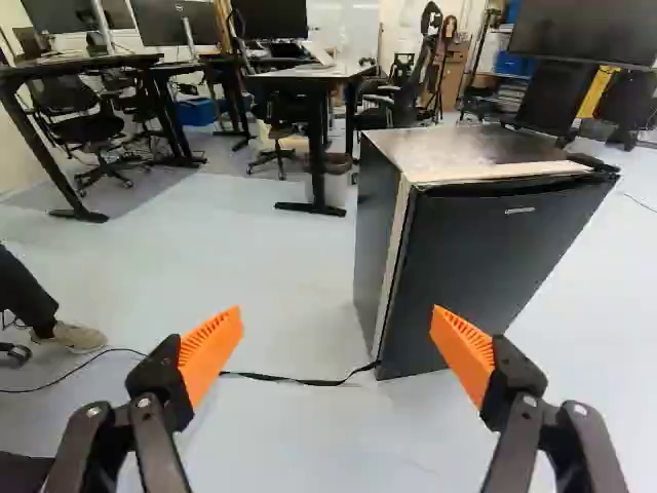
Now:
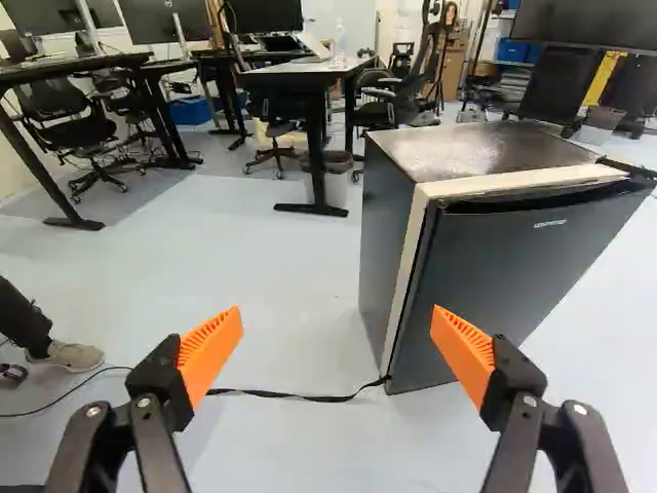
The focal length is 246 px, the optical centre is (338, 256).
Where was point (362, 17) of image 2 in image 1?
[366, 27]
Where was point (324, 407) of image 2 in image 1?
[318, 390]
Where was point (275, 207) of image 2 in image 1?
[276, 206]
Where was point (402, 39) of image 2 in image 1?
[404, 50]
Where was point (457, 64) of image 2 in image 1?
[456, 75]
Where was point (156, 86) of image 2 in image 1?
[164, 87]
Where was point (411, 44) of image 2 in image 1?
[411, 55]
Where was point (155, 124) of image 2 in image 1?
[162, 123]
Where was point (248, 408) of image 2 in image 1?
[245, 389]
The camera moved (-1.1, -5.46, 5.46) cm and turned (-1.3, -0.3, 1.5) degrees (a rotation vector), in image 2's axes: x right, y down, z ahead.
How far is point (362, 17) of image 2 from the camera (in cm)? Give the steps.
In image 1: (366, 27)
Lens distortion: small
Corrected for the turn = (366, 27) rotated by (1.3, 0.3, -1.5) degrees = (362, 16)
Shift in y = 16 - 17 = -1 px, too small to triangulate
Estimated depth ≈ 364.6 cm
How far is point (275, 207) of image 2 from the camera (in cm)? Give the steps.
In image 1: (276, 206)
Lens distortion: small
Corrected for the turn = (276, 206) rotated by (1.3, 0.3, -1.5) degrees = (276, 202)
Shift in y = 202 - 207 = -5 px, too small to triangulate
Estimated depth ≈ 186.7 cm
